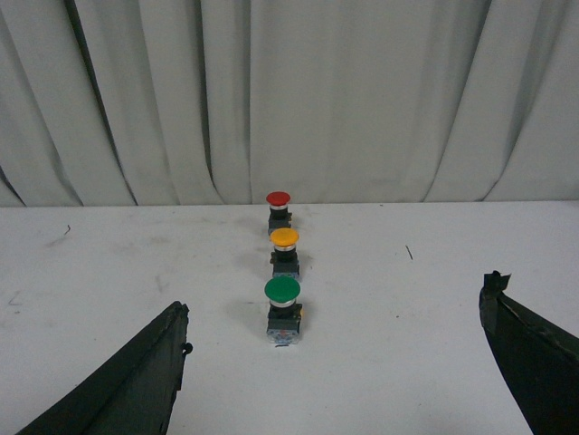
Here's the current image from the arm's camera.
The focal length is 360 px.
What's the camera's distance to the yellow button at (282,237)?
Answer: 18.5 inches
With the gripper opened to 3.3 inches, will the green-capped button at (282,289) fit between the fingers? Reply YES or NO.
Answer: YES
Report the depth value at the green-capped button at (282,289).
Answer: 15.1 inches
